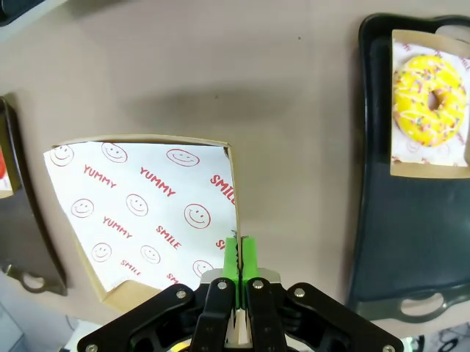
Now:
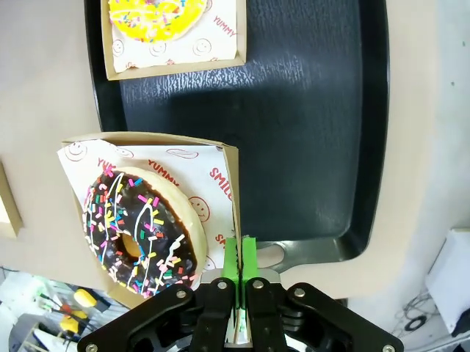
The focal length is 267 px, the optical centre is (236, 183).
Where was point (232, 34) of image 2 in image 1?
[463, 143]
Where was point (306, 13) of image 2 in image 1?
out of view
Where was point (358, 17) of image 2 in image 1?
out of view
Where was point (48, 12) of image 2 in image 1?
[276, 62]
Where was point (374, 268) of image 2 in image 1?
out of view
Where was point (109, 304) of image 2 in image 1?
out of view
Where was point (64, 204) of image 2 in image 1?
hidden
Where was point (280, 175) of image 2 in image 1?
[458, 244]
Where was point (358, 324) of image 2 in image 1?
on the gripper
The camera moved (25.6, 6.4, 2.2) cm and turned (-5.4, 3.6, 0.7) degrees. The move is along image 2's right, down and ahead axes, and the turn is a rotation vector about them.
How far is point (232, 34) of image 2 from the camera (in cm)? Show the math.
Match in image 1: (463, 143)
Lens distortion: too large to triangulate
Depth ≈ 21.6 cm
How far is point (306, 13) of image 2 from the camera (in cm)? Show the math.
Match in image 1: out of view, so can't triangulate
Depth ≈ 21.0 cm
